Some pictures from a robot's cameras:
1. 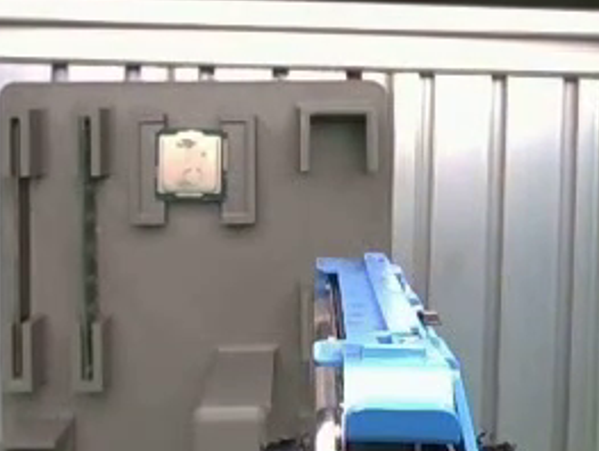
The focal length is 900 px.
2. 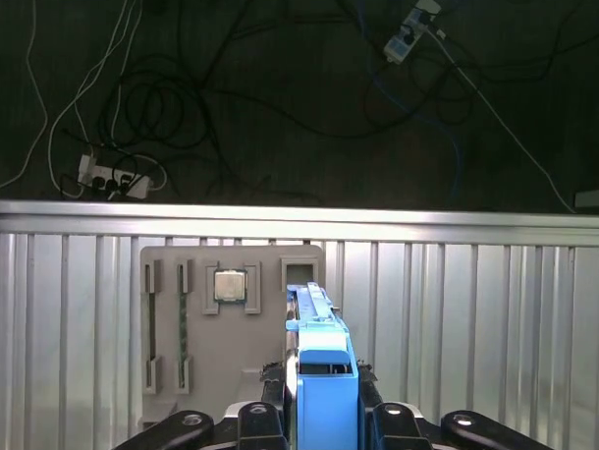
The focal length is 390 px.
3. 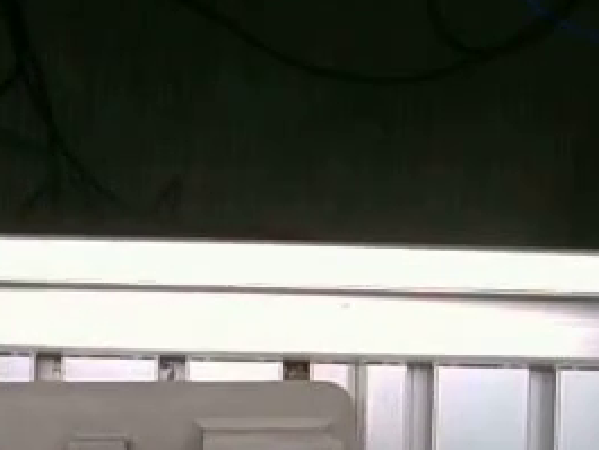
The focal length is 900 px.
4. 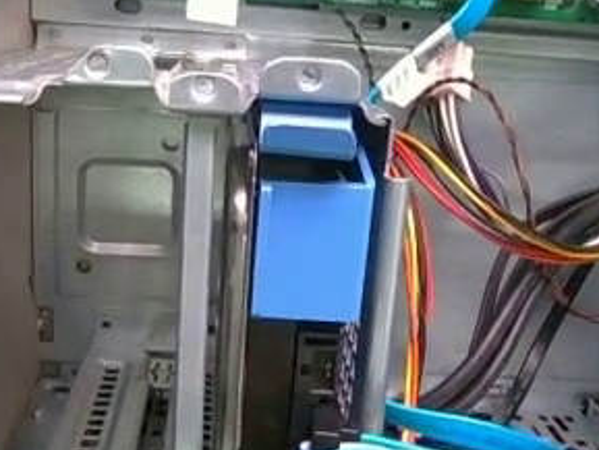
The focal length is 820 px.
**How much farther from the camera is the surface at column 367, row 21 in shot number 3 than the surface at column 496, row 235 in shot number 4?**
878 mm

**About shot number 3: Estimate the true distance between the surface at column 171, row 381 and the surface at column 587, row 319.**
135 mm

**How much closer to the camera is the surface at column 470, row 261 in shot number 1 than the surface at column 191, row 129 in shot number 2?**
753 mm

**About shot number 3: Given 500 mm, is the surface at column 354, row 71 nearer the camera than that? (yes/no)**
No

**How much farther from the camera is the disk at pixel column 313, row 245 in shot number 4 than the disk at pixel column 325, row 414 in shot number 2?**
24 mm

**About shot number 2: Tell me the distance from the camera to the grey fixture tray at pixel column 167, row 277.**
428 mm

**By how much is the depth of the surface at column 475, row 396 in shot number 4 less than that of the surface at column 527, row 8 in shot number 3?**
888 mm

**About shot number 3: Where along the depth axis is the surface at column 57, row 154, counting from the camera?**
1081 mm

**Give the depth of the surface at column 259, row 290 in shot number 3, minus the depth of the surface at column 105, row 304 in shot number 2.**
-150 mm

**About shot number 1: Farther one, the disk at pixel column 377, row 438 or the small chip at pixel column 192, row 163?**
The small chip

